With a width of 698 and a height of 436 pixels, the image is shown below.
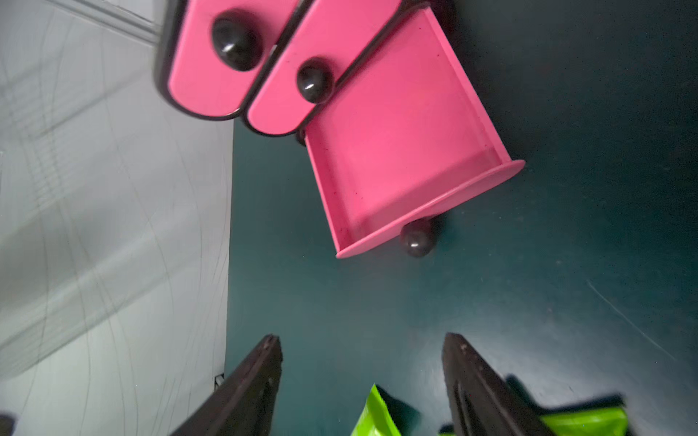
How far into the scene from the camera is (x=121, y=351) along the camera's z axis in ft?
1.610

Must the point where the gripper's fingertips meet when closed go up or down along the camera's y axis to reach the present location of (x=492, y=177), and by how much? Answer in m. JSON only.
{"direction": "up", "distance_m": 0.073}

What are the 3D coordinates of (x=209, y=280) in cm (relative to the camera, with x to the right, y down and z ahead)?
(-34.6, 15.0, 58.6)

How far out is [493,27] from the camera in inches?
7.55

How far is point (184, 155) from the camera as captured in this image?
54.4cm

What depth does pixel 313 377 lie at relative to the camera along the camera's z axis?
0.324 metres

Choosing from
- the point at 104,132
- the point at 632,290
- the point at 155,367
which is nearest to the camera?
the point at 632,290

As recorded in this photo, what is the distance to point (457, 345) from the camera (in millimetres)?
80

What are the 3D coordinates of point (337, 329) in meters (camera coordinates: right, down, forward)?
(-0.020, 0.131, 0.297)

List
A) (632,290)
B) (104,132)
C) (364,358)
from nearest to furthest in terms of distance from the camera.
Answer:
(632,290) < (364,358) < (104,132)

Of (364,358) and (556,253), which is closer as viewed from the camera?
(556,253)

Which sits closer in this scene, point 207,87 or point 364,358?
point 207,87

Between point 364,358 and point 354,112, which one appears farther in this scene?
point 364,358

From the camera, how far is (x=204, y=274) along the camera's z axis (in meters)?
0.578

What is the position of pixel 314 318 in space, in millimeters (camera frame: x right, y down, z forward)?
(-54, 132, 330)

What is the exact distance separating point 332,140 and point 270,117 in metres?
0.068

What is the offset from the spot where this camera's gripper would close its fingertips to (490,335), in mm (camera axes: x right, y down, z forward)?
(101, 35, 88)

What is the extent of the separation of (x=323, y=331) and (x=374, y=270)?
4.62 inches

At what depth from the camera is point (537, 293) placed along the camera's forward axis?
165 millimetres

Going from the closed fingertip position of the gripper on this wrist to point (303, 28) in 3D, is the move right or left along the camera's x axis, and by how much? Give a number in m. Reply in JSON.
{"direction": "left", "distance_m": 0.034}

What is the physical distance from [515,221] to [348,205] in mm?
146

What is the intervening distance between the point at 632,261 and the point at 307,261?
0.307 m

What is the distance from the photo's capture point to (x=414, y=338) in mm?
226

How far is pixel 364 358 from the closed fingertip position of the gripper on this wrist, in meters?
0.197

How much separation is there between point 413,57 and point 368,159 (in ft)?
0.284

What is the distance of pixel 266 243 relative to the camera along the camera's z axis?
43.5 centimetres

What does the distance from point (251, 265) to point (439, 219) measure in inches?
15.26
